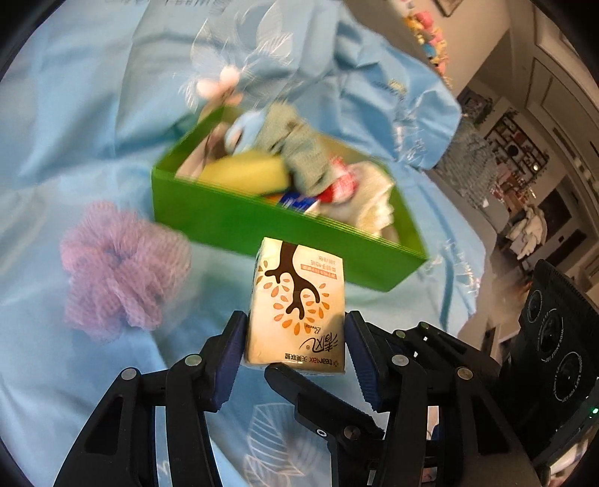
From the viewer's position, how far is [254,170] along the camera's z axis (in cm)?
19.5

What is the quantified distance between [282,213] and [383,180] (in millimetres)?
123

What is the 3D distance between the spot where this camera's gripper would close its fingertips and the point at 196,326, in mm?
88

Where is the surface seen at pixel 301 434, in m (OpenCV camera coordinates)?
(0.004, 0.140, 0.142)

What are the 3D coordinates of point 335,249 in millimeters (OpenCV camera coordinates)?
(35, -6, 208)

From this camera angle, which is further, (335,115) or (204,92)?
(335,115)

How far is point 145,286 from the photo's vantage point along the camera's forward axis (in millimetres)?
129

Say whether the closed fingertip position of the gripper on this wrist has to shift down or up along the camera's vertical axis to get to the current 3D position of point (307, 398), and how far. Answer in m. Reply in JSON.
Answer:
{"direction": "down", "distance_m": 0.027}

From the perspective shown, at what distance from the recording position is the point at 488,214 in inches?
40.05

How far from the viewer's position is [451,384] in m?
0.061

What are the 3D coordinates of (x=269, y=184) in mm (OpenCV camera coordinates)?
(-25, -64, 200)

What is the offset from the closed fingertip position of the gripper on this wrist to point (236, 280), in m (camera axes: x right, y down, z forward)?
(-0.054, -0.012, 0.071)

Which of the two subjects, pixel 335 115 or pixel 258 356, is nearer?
pixel 258 356

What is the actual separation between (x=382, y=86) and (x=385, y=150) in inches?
8.72

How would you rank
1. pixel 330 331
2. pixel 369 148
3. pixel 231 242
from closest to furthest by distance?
pixel 330 331, pixel 231 242, pixel 369 148

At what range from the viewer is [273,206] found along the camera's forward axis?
0.561 feet

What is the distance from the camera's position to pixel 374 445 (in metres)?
0.065

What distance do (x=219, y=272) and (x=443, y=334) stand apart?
0.190 metres

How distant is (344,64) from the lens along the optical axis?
1.171 feet

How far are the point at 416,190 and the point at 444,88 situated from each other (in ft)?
1.198

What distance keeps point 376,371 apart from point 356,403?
0.460ft

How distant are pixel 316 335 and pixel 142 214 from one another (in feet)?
0.680

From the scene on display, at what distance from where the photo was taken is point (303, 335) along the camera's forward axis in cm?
11.0

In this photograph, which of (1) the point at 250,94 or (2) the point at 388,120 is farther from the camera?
(2) the point at 388,120

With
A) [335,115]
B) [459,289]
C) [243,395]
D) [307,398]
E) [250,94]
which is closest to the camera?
[307,398]

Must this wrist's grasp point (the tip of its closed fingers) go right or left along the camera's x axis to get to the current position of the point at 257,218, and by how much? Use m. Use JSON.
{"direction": "left", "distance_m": 0.032}

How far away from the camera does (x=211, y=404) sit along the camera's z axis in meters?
0.062
